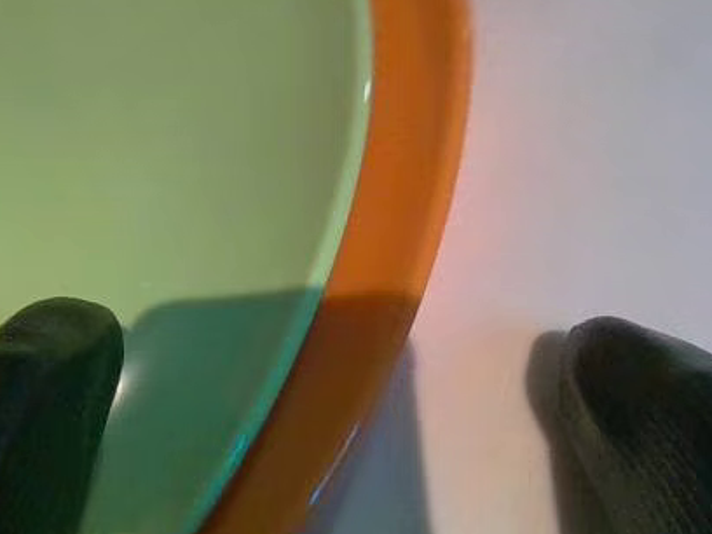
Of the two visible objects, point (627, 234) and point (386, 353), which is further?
point (627, 234)

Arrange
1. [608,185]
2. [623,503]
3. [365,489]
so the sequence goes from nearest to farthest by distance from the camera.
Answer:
[623,503] < [365,489] < [608,185]

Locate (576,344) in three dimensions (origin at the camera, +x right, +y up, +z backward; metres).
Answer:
(0.029, -0.010, -0.096)

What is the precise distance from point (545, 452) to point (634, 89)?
0.235 ft

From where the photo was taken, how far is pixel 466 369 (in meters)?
0.12

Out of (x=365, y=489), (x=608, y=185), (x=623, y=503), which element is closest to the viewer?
(x=623, y=503)

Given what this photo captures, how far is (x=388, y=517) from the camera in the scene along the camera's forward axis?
0.11 metres

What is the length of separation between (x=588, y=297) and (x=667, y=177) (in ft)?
0.09

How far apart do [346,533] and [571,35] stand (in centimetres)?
10.6

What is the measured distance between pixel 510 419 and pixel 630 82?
70mm

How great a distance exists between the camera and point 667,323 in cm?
11.6

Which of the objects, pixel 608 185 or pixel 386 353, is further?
pixel 608 185

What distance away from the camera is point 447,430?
112 mm

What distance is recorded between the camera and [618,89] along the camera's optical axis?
5.49 inches

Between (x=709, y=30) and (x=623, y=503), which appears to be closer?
(x=623, y=503)

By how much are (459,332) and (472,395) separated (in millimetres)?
11

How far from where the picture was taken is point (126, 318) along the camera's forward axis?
0.12 metres

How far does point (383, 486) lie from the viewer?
109 mm

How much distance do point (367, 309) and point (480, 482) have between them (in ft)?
0.11

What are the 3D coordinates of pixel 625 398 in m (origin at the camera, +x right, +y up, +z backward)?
(0.031, -0.015, -0.086)

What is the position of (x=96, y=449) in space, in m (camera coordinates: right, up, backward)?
(-0.031, -0.022, -0.083)

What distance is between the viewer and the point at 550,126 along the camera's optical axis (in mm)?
137

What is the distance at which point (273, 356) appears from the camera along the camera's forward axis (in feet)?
0.32
